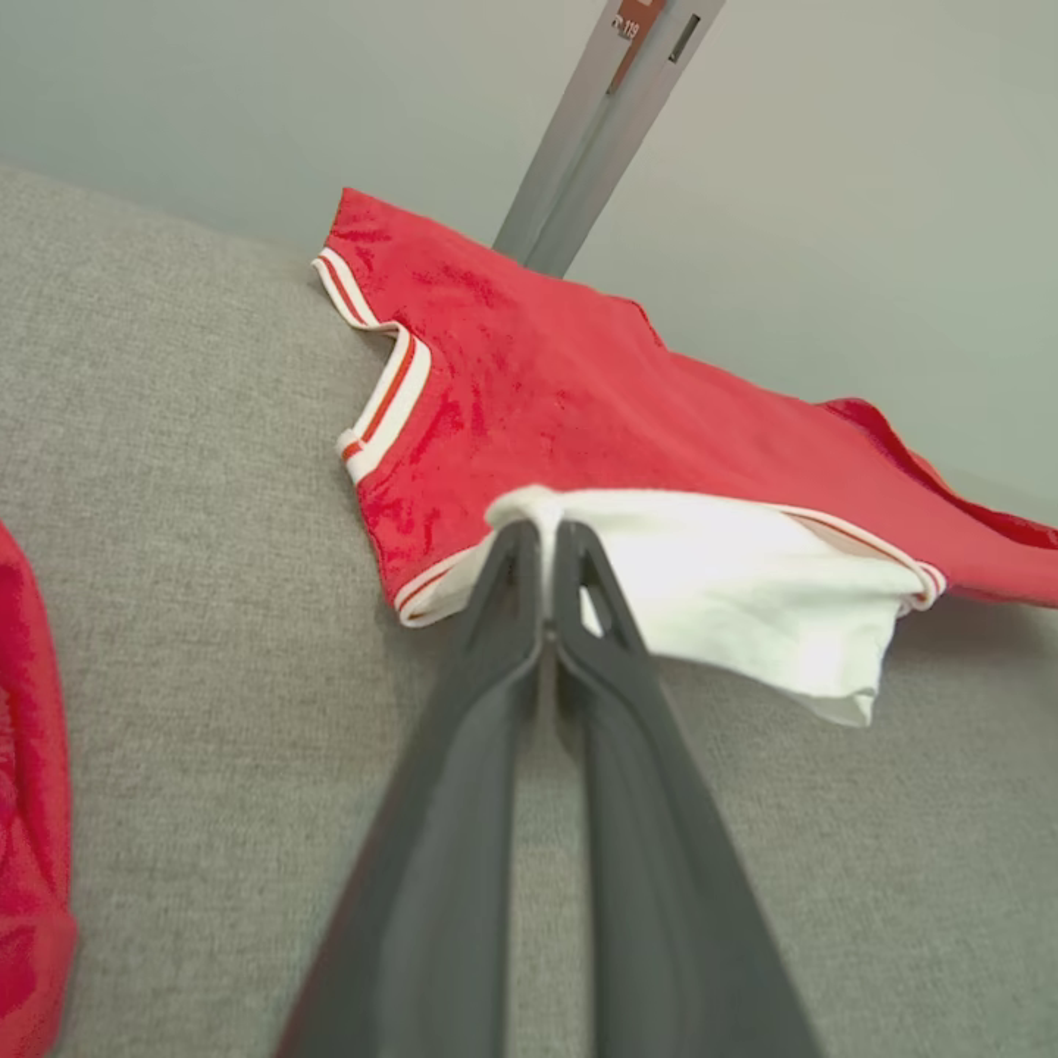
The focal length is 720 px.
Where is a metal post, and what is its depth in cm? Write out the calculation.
Pixel: (592, 131)
Edge pixels: (562, 96), (642, 144)
Span in the image = sqrt((642 - 562)^2 + (144 - 96)^2) = 93 px
True span ≈ 7.8 cm
Depth = focal length * true span / span in the image = 720 * 7.8 / 93 = 60.4 cm
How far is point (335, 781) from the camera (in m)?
0.18
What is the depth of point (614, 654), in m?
0.08
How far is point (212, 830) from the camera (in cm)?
16.0
